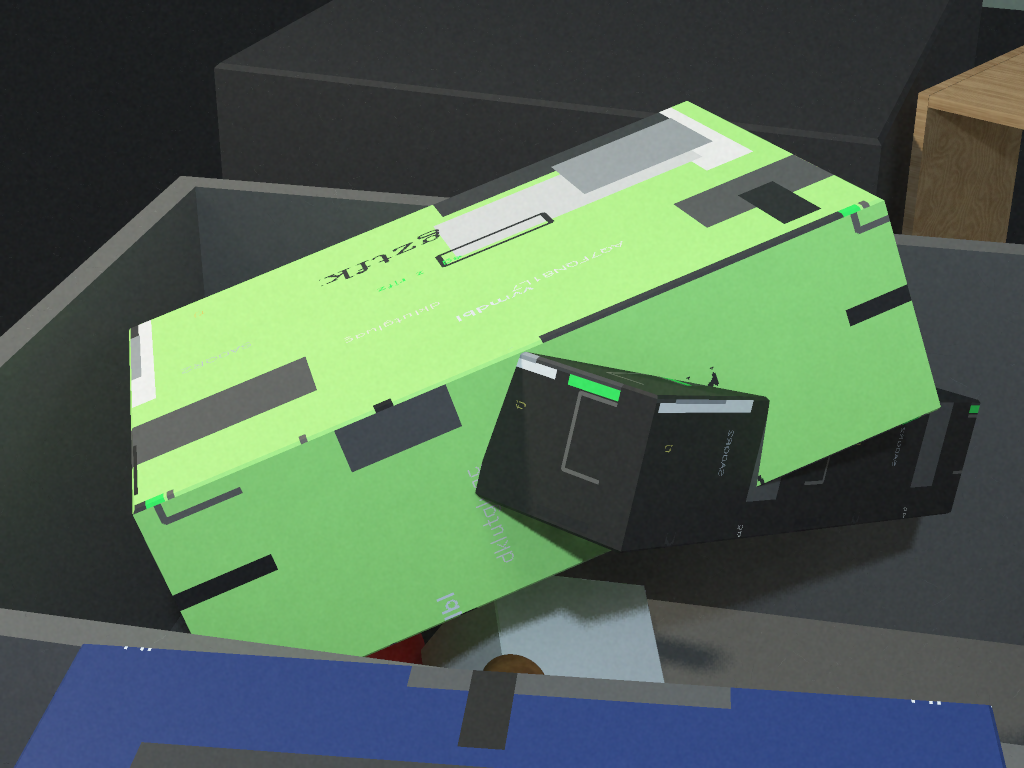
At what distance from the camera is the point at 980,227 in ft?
4.829

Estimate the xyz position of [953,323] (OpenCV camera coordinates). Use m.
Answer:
(0.162, -0.022, 0.618)

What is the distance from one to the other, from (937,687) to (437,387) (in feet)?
1.049

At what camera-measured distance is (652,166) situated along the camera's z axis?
51.4cm

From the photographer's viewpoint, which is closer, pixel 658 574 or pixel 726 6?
pixel 658 574

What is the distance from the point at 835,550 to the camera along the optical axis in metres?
0.672

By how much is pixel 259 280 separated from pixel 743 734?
310mm

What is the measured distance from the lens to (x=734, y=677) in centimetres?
65.4

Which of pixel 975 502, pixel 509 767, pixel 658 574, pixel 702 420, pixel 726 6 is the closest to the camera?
pixel 509 767

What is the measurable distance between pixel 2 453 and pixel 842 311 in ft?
0.867

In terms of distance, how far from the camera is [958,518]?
654mm

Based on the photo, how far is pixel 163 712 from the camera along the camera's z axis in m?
0.283

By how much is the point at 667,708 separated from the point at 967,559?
40.7 cm

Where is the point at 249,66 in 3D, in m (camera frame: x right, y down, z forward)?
(-0.223, -0.270, 1.430)

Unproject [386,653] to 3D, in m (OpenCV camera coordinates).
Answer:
(-0.043, 0.093, 0.581)

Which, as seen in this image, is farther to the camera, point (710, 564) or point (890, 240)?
point (710, 564)

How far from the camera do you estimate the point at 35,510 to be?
21.71 inches

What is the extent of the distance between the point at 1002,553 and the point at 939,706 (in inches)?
15.37

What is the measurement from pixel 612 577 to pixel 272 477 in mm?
311

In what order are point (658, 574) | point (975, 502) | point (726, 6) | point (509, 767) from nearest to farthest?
point (509, 767) < point (975, 502) < point (658, 574) < point (726, 6)

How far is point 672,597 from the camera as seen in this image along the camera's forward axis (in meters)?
0.698

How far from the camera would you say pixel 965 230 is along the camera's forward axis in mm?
1450

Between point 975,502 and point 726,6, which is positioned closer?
point 975,502
